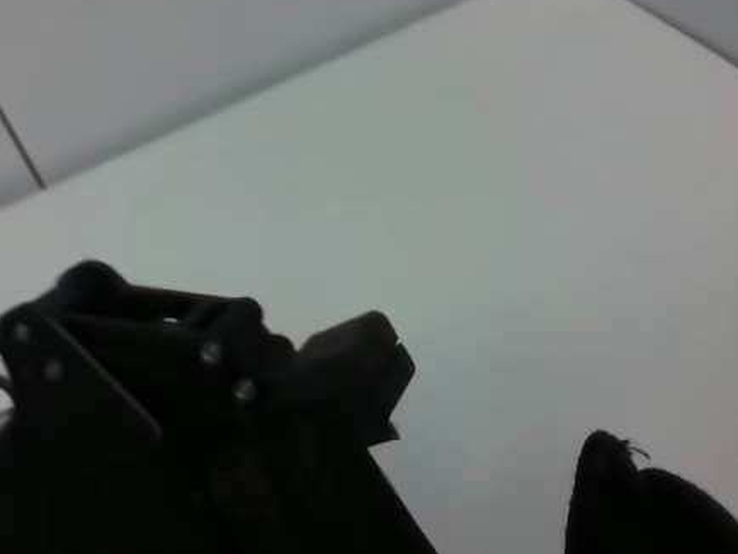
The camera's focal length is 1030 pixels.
Estimate depth: the black linkage near (208, 473). Use centimeters.
Answer:
It's roughly 23.0 centimeters from the lens.
Estimate depth: pixel (635, 123). Use centimeters.
Answer:
It's roughly 60.6 centimeters from the lens.
Estimate depth: pixel (193, 60). Use centimeters.
Answer:
It's roughly 69.6 centimeters from the lens.
Estimate depth: pixel (726, 323). Use centimeters.
Answer:
It's roughly 49.0 centimeters from the lens.
Estimate depth: pixel (517, 0). Use centimeters.
Answer:
It's roughly 72.6 centimeters from the lens.
Estimate depth: pixel (288, 242). Use centimeters.
Answer:
It's roughly 59.4 centimeters from the lens.
Estimate the distance between the camera and pixel (408, 303). Use centimeters.
Answer:
53.9 centimeters from the camera.
